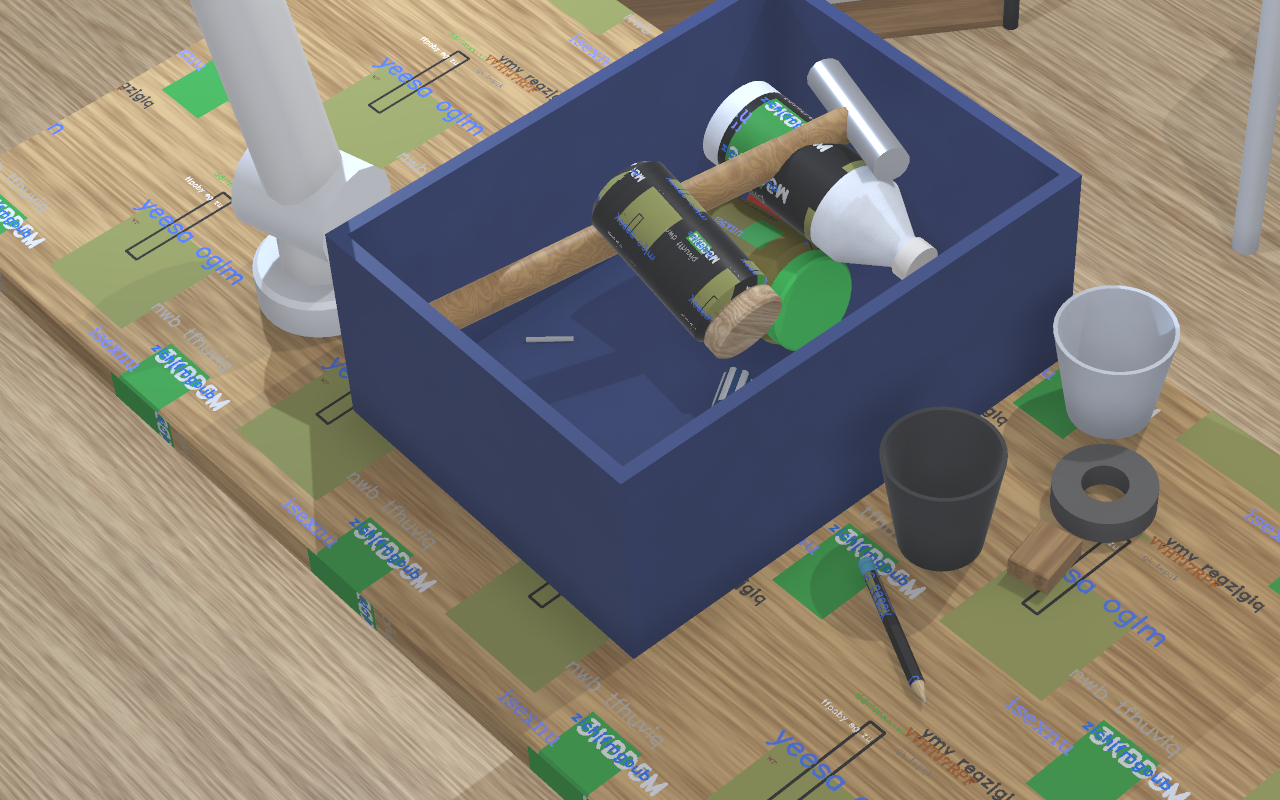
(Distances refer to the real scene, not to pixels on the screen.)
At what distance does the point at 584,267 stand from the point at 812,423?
20.5 cm

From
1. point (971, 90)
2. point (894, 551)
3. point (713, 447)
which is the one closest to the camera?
point (713, 447)

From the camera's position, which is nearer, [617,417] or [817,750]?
[817,750]

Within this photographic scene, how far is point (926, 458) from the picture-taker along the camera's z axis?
2097 mm

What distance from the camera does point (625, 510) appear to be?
1.945 metres

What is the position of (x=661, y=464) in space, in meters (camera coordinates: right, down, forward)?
(0.013, 0.039, 1.944)

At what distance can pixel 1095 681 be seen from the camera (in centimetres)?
202.1

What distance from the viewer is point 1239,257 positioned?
3318 millimetres

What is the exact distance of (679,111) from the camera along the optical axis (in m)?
2.257

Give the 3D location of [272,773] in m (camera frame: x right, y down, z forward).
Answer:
(-0.337, 0.343, 2.916)

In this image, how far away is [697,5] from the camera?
362.1 cm

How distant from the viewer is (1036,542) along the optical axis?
2079 mm

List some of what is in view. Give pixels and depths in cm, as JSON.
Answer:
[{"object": "pencil", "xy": [892, 626], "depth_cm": 204.6}]

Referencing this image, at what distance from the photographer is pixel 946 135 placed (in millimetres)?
2177

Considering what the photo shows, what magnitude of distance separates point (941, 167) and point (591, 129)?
0.244 metres

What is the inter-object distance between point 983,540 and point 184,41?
178.9 centimetres

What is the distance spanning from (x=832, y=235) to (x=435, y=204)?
0.875 feet

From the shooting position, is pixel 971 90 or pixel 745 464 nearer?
pixel 745 464
